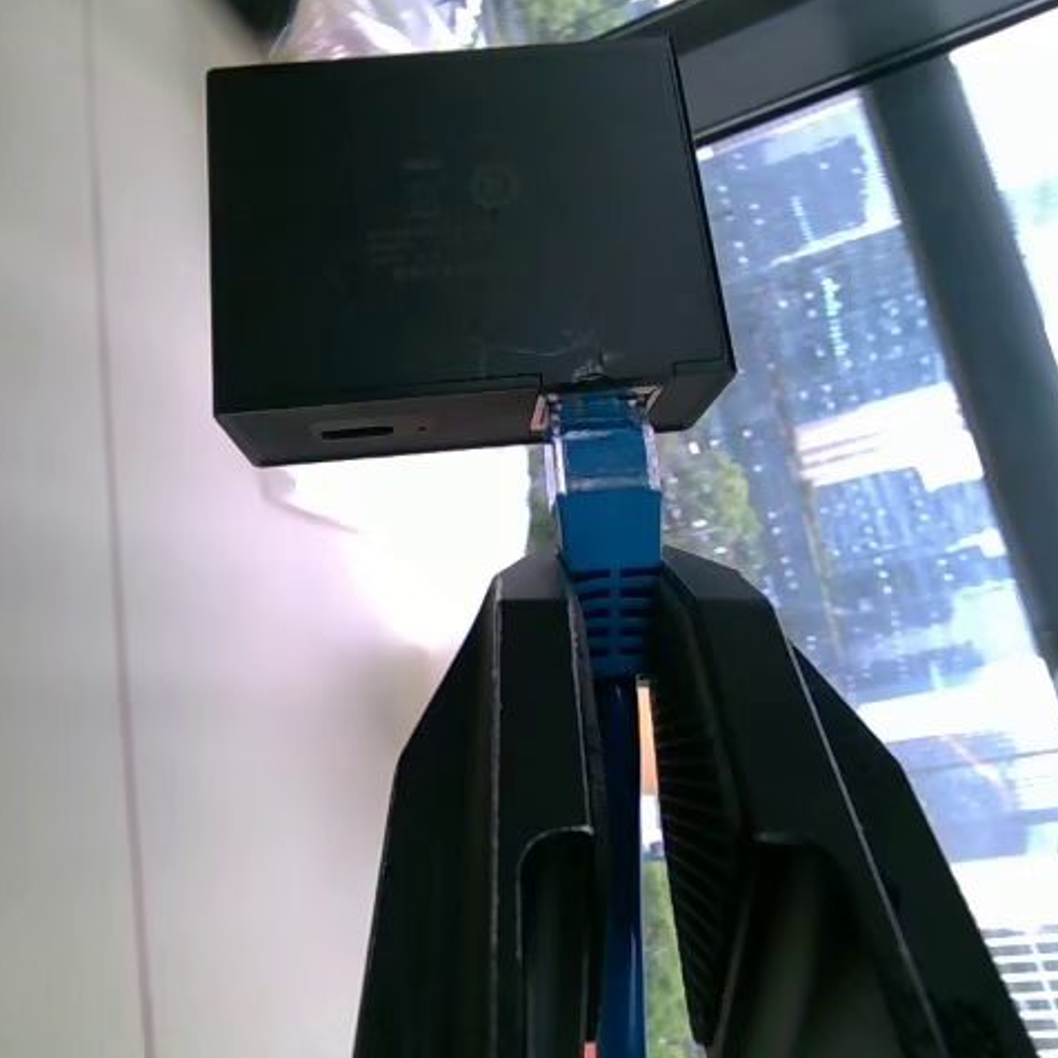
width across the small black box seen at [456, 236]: 5.6 cm.
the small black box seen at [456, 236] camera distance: 9.7 cm.
